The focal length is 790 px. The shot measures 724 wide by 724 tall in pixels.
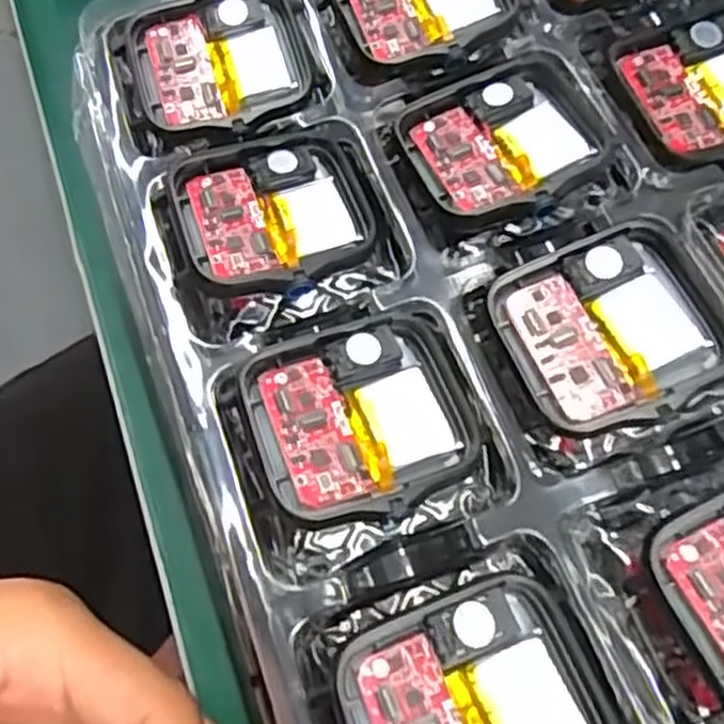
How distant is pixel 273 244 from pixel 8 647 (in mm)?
113

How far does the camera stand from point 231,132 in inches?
7.12

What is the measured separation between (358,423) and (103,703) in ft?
0.30

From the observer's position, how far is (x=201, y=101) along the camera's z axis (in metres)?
0.18

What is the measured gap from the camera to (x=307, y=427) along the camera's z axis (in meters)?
0.16

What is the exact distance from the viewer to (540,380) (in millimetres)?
172

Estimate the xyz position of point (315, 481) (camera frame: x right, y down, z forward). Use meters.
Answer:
(-0.010, 0.021, 0.156)

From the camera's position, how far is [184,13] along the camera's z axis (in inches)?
7.32

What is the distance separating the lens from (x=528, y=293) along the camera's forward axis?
17.6 centimetres

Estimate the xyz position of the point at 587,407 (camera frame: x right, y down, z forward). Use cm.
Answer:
(4.5, 0.7, 17.0)

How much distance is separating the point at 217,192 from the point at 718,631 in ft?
0.42

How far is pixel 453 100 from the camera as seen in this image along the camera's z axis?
0.19m

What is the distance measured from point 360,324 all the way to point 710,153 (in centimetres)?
9.3

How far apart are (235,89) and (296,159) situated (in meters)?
0.03

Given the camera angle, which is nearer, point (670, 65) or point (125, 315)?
point (670, 65)

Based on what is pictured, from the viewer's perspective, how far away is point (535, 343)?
0.568ft

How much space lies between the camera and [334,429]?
0.16m

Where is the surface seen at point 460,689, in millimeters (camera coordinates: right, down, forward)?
(16, 55, 154)

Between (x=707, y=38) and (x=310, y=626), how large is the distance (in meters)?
0.17
